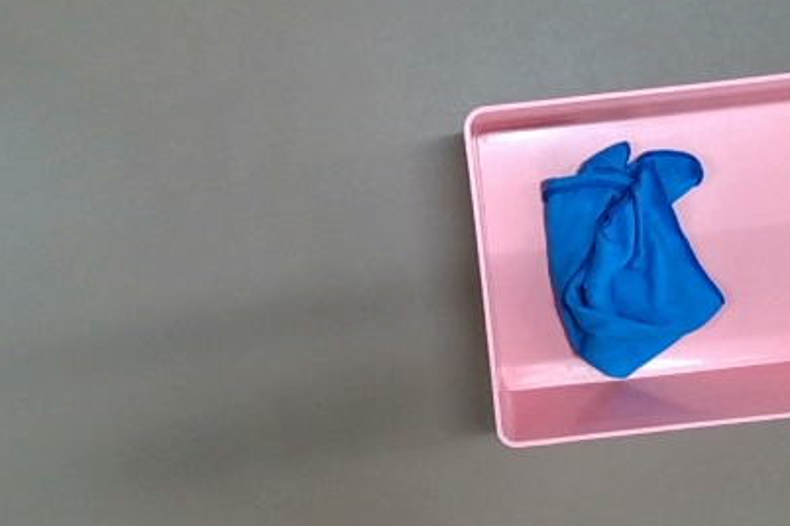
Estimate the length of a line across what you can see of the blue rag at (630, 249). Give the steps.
Real span ≈ 17.3 cm
Edge pixels: (613, 147), (649, 359)
Span in pixels = √((649 - 613)² + (359 - 147)²) = 215 px
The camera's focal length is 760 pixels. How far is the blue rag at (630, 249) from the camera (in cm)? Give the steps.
Distance = focal length · real span / span in pixels = 760 · 17.3 / 215 = 61.2 cm
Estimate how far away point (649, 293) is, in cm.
59.8
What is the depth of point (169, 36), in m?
0.601
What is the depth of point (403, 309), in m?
0.634
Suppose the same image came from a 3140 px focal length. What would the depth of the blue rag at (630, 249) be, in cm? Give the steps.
Distance = focal length · real span / span in pixels = 3140 · 17.3 / 215 = 252.7 cm
